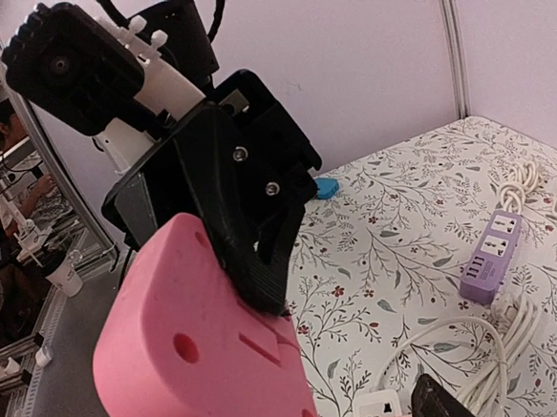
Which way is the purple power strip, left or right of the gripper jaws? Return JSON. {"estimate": "right"}
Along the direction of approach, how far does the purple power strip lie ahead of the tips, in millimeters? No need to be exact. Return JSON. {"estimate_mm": 254}
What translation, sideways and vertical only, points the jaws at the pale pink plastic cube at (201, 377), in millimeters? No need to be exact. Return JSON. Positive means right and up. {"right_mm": -18, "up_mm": 45}
